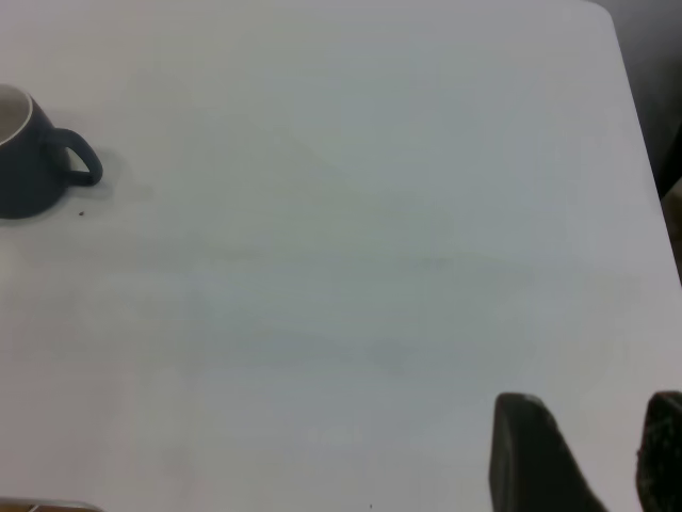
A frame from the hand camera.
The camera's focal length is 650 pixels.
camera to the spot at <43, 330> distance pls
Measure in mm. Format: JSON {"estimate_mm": 514}
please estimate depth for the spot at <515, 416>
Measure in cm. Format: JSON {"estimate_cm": 11.2}
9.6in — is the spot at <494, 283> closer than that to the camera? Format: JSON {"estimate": false}
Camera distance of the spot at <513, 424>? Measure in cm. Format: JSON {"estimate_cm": 10.9}
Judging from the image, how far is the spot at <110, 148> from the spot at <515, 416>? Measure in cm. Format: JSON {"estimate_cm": 57.4}
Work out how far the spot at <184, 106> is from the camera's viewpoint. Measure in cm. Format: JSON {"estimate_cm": 64.5}
